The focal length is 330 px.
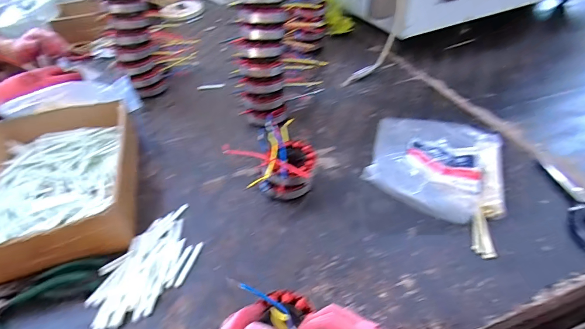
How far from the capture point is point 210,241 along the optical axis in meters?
0.489

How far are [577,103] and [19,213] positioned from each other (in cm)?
104.3

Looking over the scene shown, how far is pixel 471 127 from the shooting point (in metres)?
0.656

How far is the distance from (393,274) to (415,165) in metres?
0.188

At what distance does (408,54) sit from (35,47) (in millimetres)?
943

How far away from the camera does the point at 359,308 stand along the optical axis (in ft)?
1.359

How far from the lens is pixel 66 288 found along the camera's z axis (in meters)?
0.428

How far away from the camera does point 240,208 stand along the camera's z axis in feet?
1.756

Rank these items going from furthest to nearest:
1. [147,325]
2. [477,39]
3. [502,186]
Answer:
[477,39], [502,186], [147,325]

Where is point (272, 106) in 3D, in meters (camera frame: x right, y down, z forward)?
(-0.045, -0.123, 0.698)

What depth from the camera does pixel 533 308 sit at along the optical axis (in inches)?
16.38

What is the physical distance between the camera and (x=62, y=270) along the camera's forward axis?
44.4cm

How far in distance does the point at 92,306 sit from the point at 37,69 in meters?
0.653

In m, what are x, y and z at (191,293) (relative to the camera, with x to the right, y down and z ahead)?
(-0.134, 0.171, 0.432)

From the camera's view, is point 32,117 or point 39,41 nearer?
point 32,117

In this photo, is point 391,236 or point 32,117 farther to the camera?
point 32,117

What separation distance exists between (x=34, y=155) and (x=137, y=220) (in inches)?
10.63

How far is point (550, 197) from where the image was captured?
1.739ft

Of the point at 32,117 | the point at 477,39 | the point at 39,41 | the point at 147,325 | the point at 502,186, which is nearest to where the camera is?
the point at 147,325

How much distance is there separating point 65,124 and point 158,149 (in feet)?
0.711

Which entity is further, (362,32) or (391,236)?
(362,32)

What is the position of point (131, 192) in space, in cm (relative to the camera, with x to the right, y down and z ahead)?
(-25.8, 4.5, 51.5)

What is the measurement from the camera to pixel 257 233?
50.3 cm
